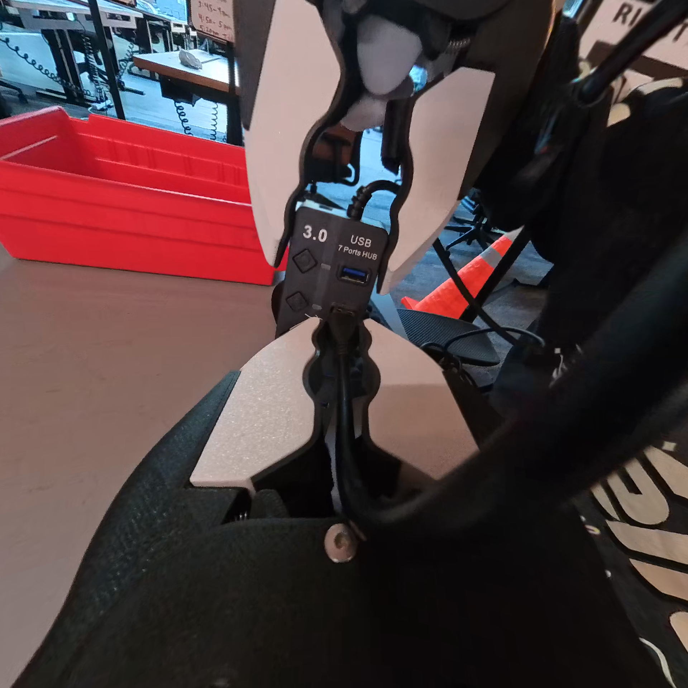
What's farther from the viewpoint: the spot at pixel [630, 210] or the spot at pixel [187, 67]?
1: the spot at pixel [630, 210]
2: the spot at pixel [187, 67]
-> 2
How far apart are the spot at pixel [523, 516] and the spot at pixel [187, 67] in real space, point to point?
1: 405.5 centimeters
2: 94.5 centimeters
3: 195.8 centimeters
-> 3
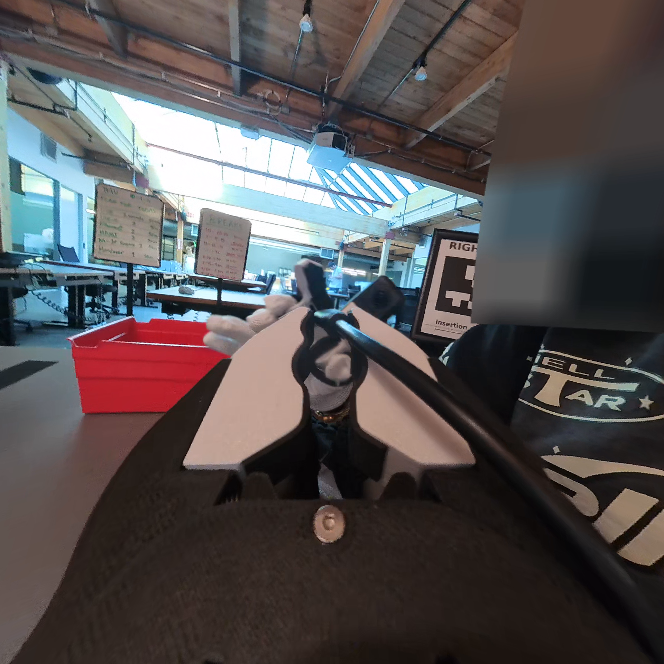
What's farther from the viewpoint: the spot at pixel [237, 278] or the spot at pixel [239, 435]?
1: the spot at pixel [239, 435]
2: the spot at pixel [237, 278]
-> 2
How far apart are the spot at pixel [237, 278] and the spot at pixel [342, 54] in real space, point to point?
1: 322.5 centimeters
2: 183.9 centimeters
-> 1
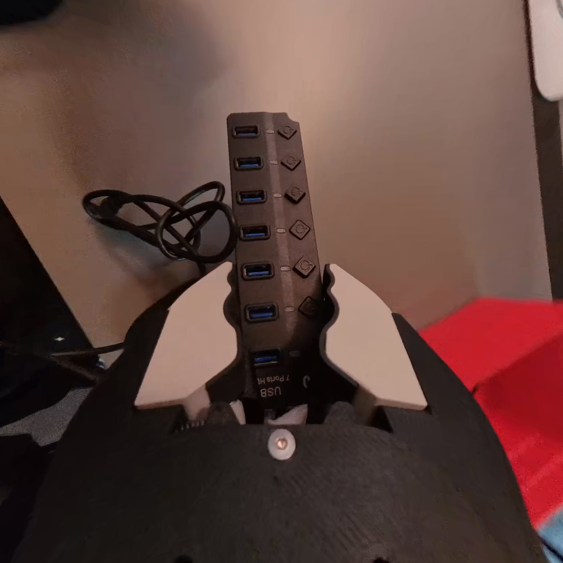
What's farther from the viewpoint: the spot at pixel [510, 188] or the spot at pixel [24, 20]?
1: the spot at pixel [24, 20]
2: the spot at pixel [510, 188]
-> 2
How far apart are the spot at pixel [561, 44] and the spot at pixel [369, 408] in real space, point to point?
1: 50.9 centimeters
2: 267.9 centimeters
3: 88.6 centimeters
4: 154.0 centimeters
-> 1
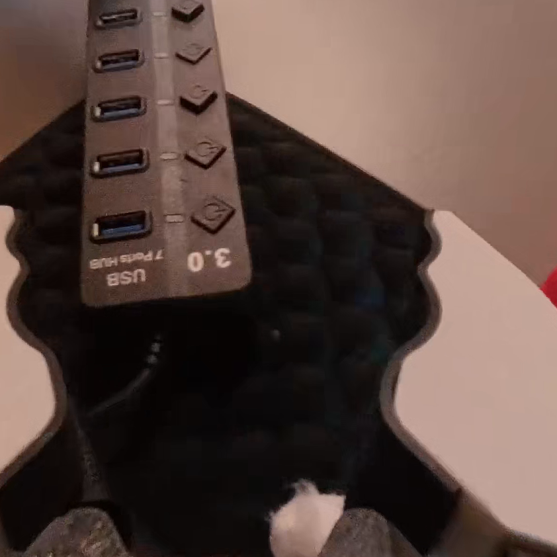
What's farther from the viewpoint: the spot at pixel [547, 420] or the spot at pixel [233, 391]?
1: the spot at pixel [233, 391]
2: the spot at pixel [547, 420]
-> 1
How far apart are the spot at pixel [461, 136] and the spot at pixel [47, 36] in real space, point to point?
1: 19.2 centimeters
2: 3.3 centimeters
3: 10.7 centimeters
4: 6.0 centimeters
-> 1
